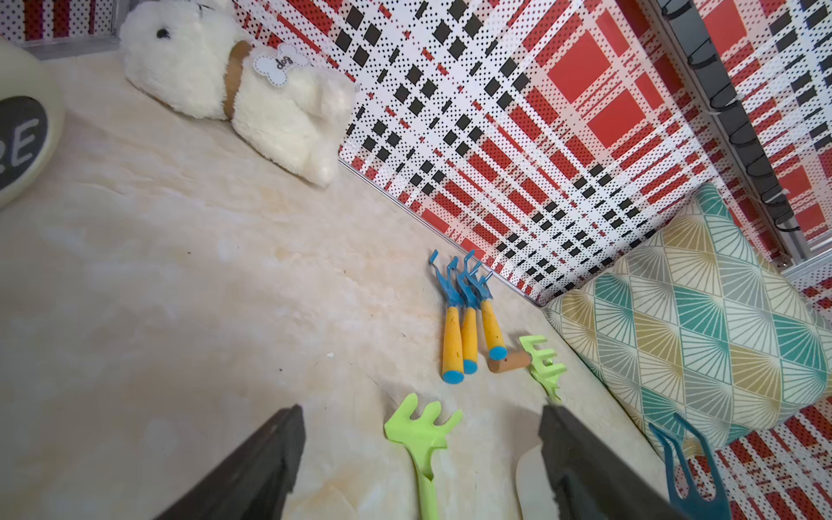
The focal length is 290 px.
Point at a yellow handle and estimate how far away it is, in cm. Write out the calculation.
Pixel: (452, 347)
Edges: (449, 307), (453, 383)
Apparent size = sqrt((453 - 449)^2 + (383 - 307)^2) = 76 px
Physical size: about 10.1 cm
Distance = focal length * physical size / apparent size = 290 * 10.1 / 76 = 38.5 cm
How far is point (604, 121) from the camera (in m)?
0.508
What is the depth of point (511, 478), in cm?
32.3
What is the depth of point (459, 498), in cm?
26.9
